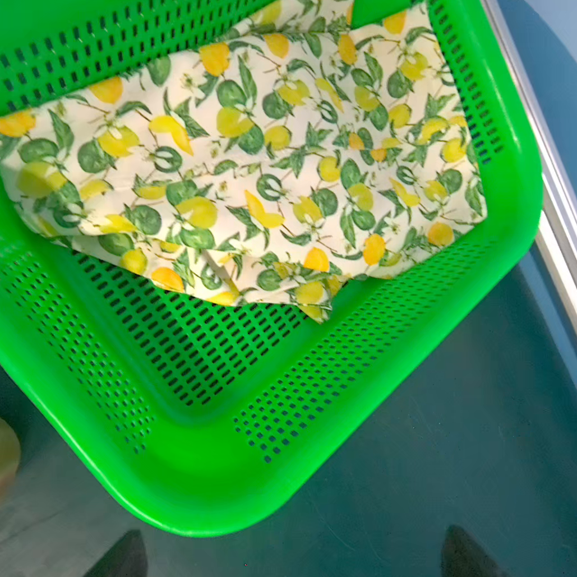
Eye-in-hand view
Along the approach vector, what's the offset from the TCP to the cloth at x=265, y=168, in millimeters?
Ignoring sideways offset, the cloth at x=265, y=168 is ahead of the fingertips along the gripper's pointing direction by 211 mm.

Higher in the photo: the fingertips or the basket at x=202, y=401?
In the photo, the basket at x=202, y=401 appears higher than the fingertips.

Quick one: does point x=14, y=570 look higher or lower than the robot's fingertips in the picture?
In the picture, point x=14, y=570 appears lower than the robot's fingertips.

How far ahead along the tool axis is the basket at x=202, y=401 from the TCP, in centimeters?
For the fingertips to be even with the basket at x=202, y=401, the arm must advance 16.4 cm.

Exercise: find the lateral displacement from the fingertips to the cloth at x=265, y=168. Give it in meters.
Taken left-right from the claw, the cloth at x=265, y=168 is located 0.021 m left.

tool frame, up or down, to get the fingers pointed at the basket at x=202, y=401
In gripper coordinates, the vertical direction toward the basket at x=202, y=401 is down.

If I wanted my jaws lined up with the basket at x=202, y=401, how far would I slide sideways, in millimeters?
The off-center distance of the basket at x=202, y=401 from the gripper centerline is 72 mm left.

